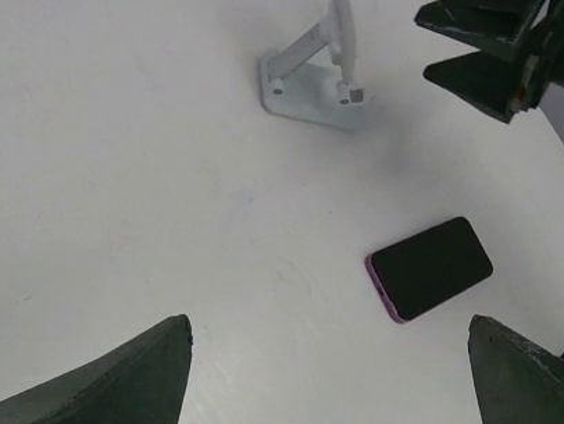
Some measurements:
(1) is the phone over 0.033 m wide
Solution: yes
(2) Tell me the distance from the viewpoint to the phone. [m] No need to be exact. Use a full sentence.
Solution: The phone sits 0.52 m from the camera.
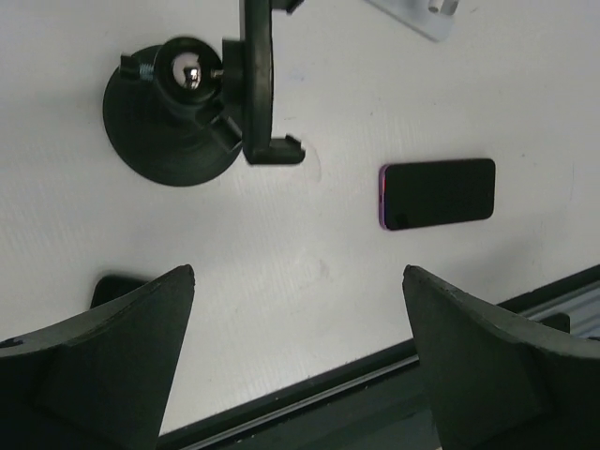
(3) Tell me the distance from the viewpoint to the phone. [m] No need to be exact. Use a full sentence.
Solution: The phone sits 0.40 m from the camera.
